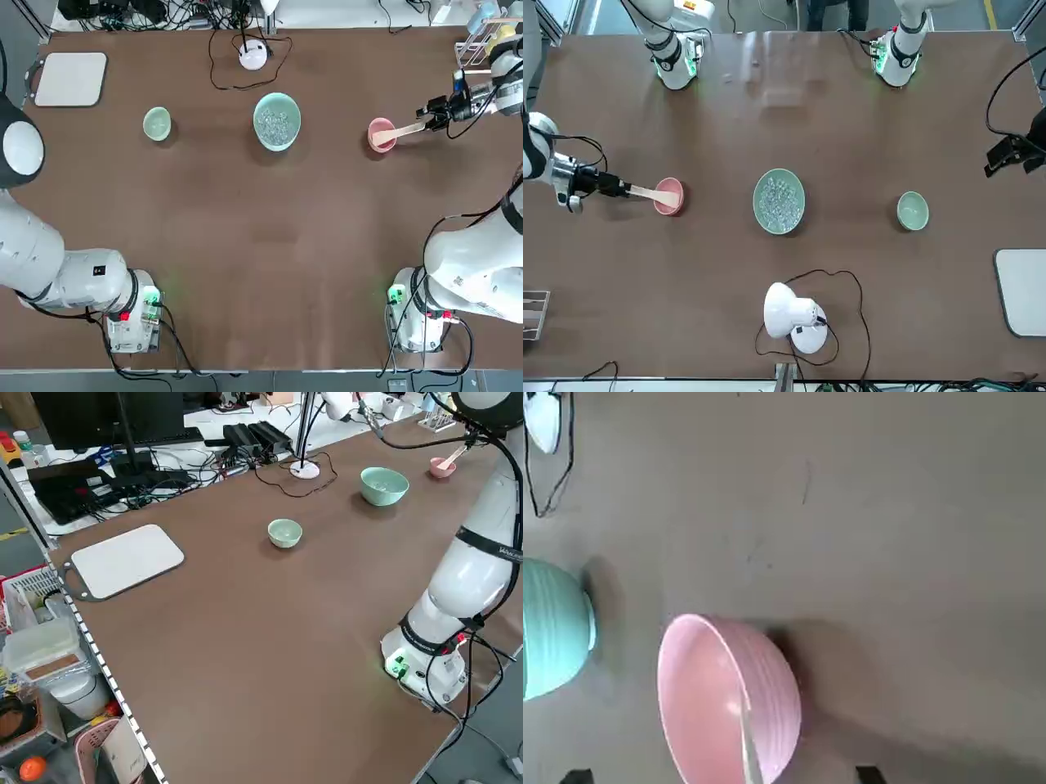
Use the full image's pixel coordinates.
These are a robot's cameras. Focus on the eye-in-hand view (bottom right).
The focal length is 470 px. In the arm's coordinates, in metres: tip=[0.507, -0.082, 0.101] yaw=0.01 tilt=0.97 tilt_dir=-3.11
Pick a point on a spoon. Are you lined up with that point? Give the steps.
Spoon: pixel (752, 777)
Going straight down, the gripper lands at: (926, 708)
Error right in the picture ~ -0.022 m
Error up in the picture ~ -0.019 m
Picture right, in the arm's axes = (cos(yaw), sin(yaw)) = (cos(0.01), sin(0.01)) = (1.000, 0.010)
Picture up, in the arm's axes = (-sin(yaw), cos(yaw)) = (-0.010, 1.000)
Move = error right * picture right + error up * picture up = -0.022 * (1.000, 0.010) + (-0.019) * (-0.010, 1.000) = (-0.022, -0.019) m
Goal = tip + move = (0.507, -0.082) + (-0.022, -0.019) = (0.485, -0.101) m
Distance to move = sqrt((-0.022)**2 + (-0.019)**2) = 0.029 m
Lined up (within 0.02 m)? 0.029 >= 0.02, so no
